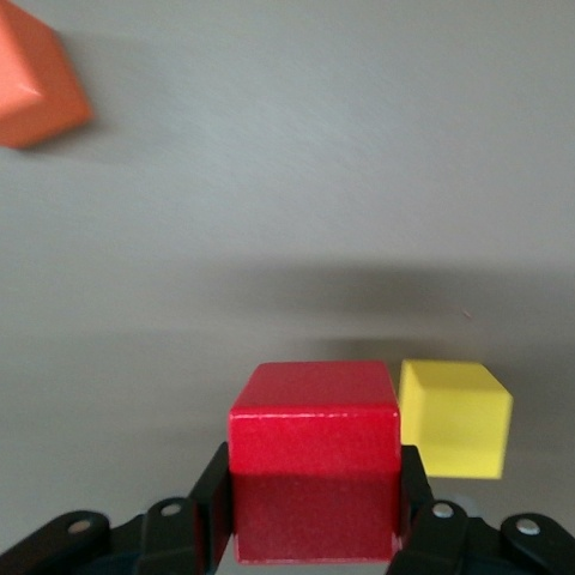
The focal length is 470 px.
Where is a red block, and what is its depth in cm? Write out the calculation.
Position in the image: (314, 461)
Edge pixels: (229, 463), (400, 460)
Apparent span = sqrt((400 - 229)^2 + (463 - 460)^2) = 171 px
Real span: about 5.0 cm
Depth = focal length * real span / apparent span = 470 * 5.0 / 171 = 13.7 cm
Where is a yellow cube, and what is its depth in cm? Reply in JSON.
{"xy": [455, 419], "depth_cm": 24.2}
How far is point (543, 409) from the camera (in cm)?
29.7
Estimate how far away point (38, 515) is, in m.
0.295
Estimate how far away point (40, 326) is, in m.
0.273
